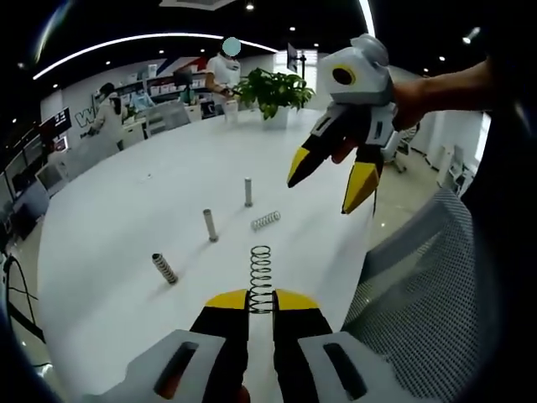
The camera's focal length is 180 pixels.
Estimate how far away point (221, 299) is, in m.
0.088
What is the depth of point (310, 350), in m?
0.047
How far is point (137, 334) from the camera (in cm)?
13.9
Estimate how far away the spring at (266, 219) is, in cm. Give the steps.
Physical span ≈ 5.6 cm
Edges: (251, 227), (279, 213)
Span in the image = √((279 - 251)² + (227 - 213)²) = 31 px
Distance = focal length · physical span / span in the image = 180 · 5.6 / 31 = 32.5 cm
